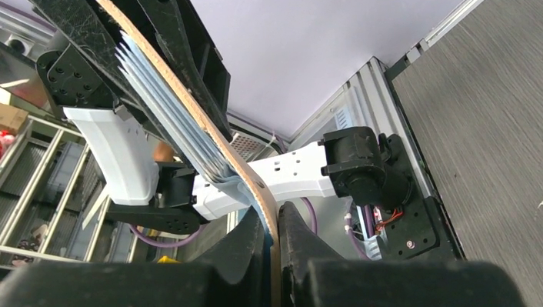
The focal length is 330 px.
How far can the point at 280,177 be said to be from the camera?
0.43 m

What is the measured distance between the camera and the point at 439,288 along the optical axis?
3.1cm

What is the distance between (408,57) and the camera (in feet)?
2.02

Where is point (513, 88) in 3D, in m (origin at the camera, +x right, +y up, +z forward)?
(0.302, 0.081, 0.407)

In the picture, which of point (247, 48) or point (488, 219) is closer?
point (488, 219)

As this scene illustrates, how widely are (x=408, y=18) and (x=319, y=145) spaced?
0.36 metres

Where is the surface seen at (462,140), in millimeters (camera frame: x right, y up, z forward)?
(257, 18, 440)

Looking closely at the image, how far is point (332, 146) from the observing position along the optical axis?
0.43 metres

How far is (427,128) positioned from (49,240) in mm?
3709

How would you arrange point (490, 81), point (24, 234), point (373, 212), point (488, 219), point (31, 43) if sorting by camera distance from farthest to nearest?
point (24, 234)
point (31, 43)
point (373, 212)
point (490, 81)
point (488, 219)

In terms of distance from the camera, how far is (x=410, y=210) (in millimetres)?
454

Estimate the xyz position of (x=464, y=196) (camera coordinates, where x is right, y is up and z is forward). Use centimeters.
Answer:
(24.2, -5.4, 40.8)

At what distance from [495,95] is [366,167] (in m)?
0.20

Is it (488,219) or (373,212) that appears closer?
(488,219)

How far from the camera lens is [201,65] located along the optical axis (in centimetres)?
19.7

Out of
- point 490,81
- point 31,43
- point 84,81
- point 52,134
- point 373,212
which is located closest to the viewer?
point 84,81

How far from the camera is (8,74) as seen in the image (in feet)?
1.91

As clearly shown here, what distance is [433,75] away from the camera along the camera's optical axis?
0.53 metres

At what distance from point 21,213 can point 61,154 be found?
0.81 metres

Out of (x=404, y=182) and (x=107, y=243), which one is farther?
(x=107, y=243)

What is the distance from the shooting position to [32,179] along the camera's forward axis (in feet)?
11.27

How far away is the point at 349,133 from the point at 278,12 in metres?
0.30

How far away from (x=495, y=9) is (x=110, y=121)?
532mm
